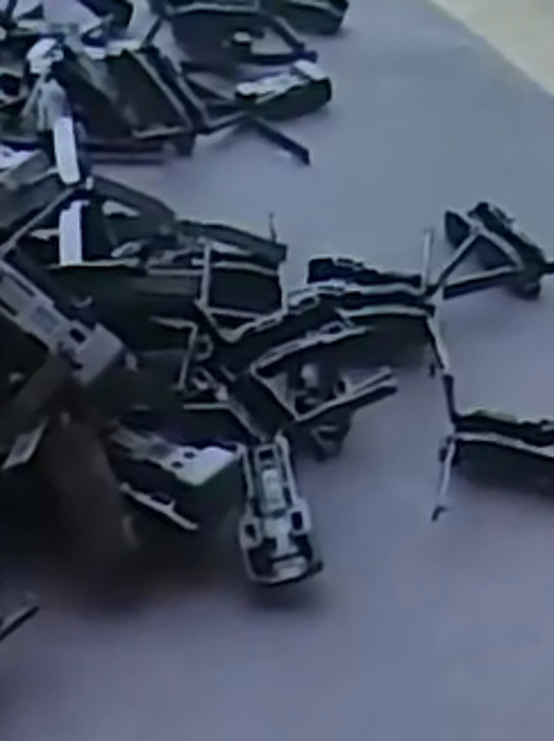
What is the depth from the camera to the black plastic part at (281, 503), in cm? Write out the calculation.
Edges: (254, 445), (290, 584)
Physical size across the view ≈ 4.1 cm
Size in pixels = √((290 − 254)² + (584 − 445)²) = 144 px
Focal length ≈ 1360 px
Distance from the camera = focal length × physical size ÷ size in pixels = 1360 × 4.1 ÷ 144 = 38.7 cm
